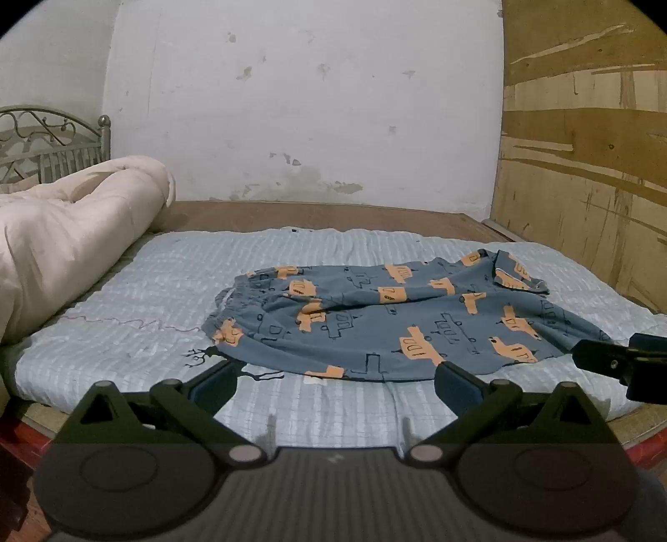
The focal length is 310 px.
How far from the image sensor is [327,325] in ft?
1.282

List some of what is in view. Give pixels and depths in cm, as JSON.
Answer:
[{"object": "bed", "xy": [125, 300], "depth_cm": 43.0}, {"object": "blue pants", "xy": [396, 317], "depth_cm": 41.8}]

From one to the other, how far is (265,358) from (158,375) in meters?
0.115

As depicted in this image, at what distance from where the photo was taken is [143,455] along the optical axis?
0.050 metres

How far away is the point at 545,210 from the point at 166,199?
145.9 centimetres

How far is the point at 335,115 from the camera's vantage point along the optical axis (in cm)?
138.2

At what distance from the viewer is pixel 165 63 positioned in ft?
3.915

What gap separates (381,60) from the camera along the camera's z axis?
1248mm

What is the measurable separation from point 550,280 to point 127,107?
2168 mm

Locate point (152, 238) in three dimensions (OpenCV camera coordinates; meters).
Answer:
(-0.508, -0.139, 0.732)

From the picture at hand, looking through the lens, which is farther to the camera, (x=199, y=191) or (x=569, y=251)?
(x=199, y=191)

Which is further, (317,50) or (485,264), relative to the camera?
(317,50)

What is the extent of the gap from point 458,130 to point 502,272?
1.193 metres

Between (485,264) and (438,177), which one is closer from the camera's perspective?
(485,264)

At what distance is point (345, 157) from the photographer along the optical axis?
1.475 meters

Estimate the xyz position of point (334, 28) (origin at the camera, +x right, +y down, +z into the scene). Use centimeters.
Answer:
(-1.6, -133.8, 116.8)

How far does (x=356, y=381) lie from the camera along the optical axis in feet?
0.931

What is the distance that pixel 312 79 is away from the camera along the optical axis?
129.6 cm
